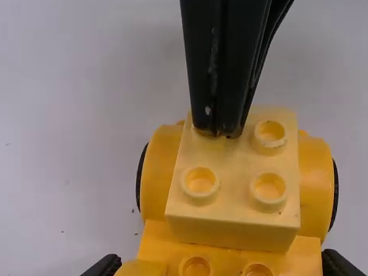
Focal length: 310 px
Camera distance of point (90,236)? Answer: 11.2 cm
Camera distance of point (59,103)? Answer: 15.6 cm
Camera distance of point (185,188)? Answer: 7.0 cm
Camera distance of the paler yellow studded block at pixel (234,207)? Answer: 6.9 cm
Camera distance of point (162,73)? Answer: 16.3 cm
